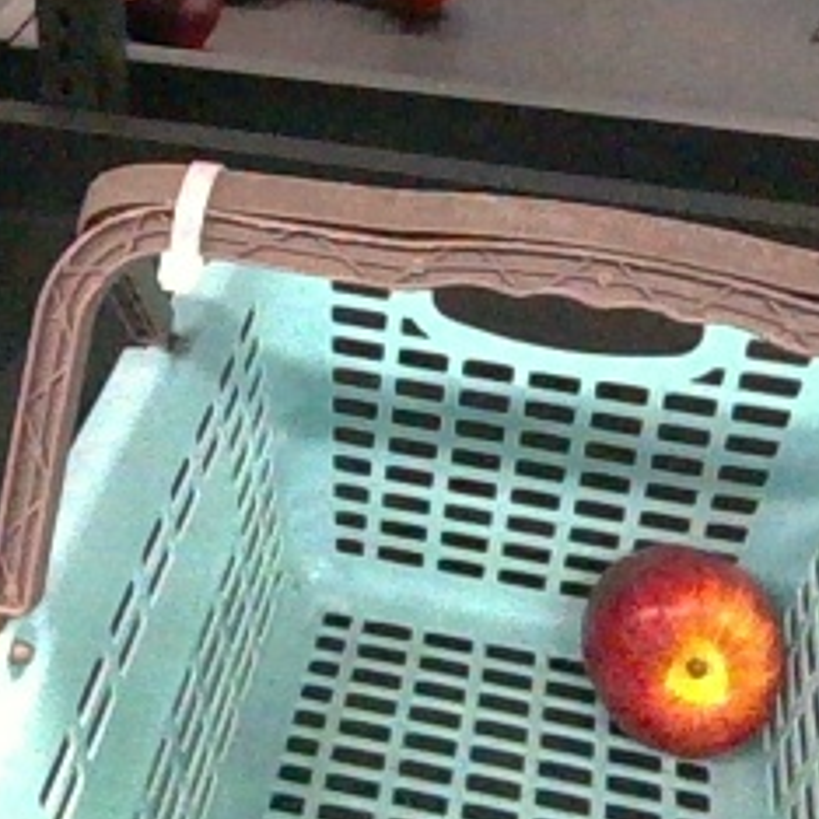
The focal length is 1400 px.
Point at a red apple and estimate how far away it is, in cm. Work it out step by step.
Location: (687, 645)
Opposite edges: (684, 547), (684, 757)
Size in the image = 757 - 547 = 210 px
Physical size ≈ 8.0 cm
Depth = focal length × physical size / size in the image = 1400 × 8.0 / 210 = 53.3 cm
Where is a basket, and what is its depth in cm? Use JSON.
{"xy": [232, 778], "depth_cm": 54.1}
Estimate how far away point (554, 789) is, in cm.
54.9
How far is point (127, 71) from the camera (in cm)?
94.0
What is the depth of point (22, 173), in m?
0.896
